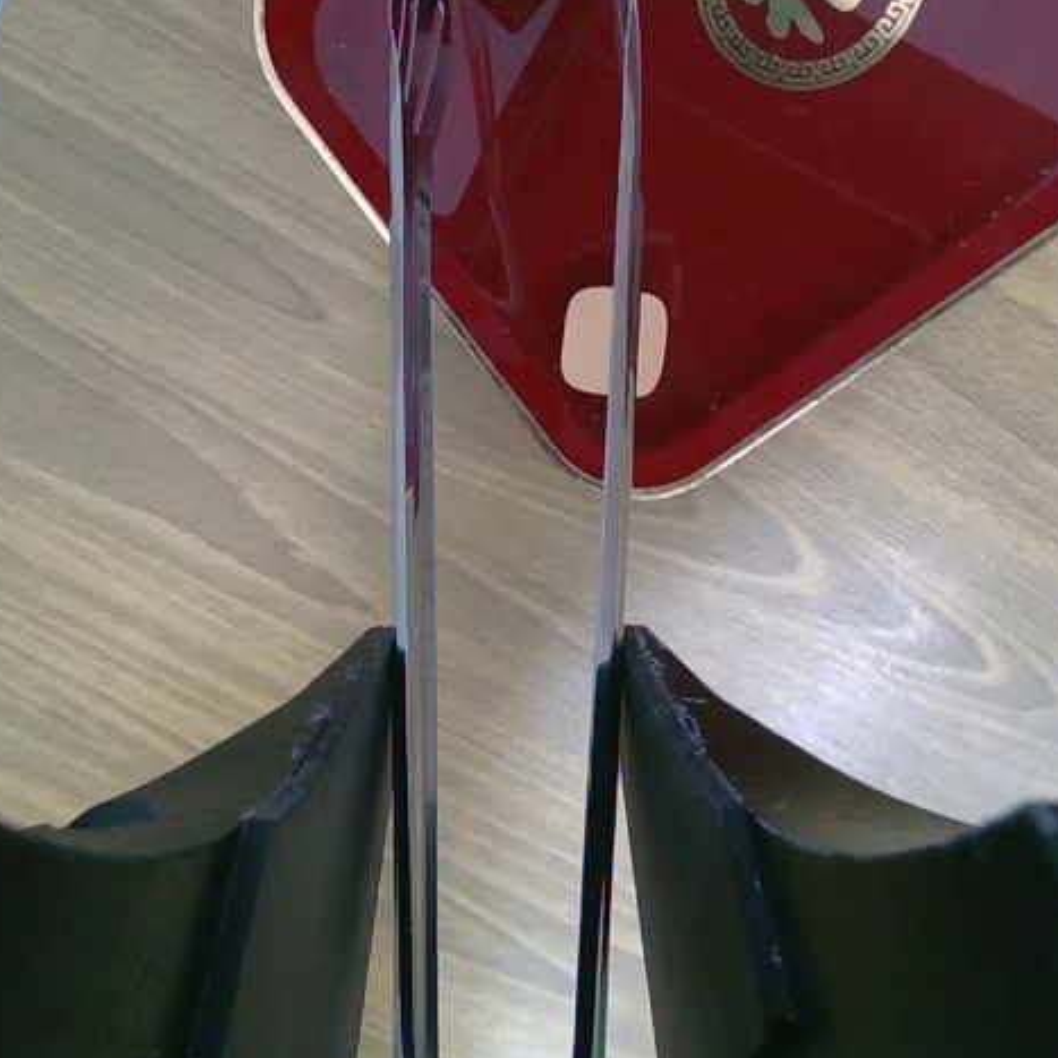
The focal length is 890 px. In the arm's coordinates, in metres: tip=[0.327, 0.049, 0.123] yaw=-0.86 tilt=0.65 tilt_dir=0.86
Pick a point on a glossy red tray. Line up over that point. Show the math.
Glossy red tray: at (859, 150)
Spot straight below the gripper: (555, 510)
Error right in the image ≈ 0.079 m
Error up in the image ≈ 0.096 m
Image right, in the arm's axes = (cos(yaw), sin(yaw)) = (cos(-0.86), sin(-0.86)) = (0.652, -0.758)
Image up, in the arm's axes = (-sin(yaw), cos(yaw)) = (0.758, 0.652)
Move = error right × image right + error up × image up = 0.079 × (0.652, -0.758) + 0.096 × (0.758, 0.652) = (0.124, 0.003) m
Target = tip + move = (0.327, 0.049) + (0.124, 0.003) = (0.451, 0.052) m
Distance to move = √(0.124² + 0.003²) = 0.124 m
Lined up already (within 0.02 m)? 0.124 ≥ 0.02, so no
